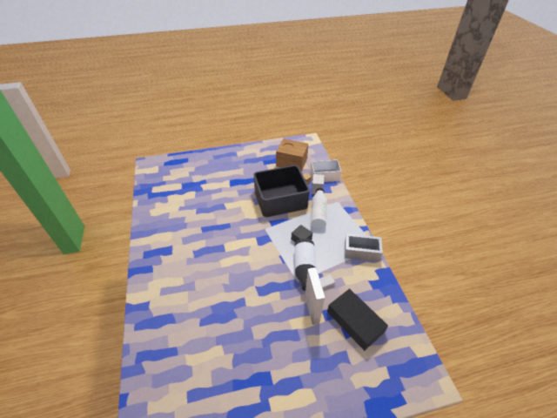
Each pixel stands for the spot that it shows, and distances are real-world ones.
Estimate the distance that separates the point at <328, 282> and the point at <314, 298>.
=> 0.167 m
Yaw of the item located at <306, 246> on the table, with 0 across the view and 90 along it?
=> 90°
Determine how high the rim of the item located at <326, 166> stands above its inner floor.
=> 0.048 m
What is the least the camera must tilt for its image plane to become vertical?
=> 46°
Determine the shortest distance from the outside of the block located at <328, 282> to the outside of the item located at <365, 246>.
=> 0.089 m
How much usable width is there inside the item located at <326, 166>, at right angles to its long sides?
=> 0.069 m
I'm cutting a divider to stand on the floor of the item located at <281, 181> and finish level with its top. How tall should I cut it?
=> 0.081 m
